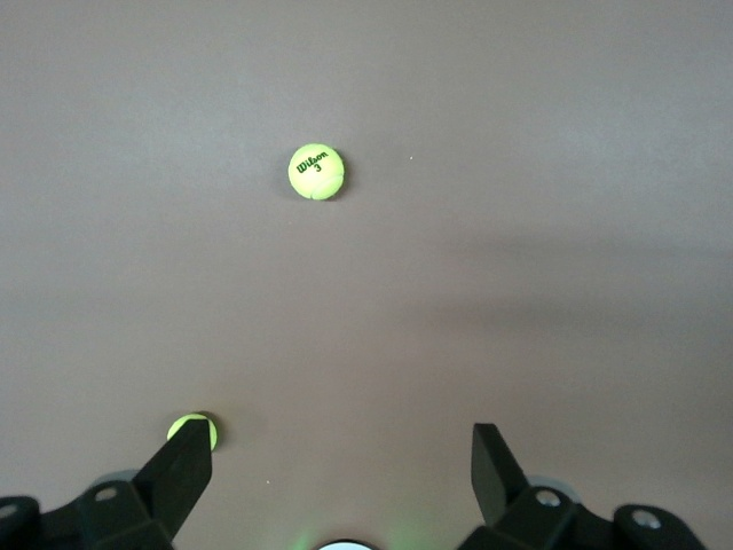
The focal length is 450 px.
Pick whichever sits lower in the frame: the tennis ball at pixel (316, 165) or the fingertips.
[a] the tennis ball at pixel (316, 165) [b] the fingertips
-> b
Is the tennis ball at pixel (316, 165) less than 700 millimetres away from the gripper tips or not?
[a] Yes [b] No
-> a
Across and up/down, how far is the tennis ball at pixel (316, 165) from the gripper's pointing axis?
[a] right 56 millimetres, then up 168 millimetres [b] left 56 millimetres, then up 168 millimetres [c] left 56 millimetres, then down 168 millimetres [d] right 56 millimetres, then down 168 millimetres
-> b
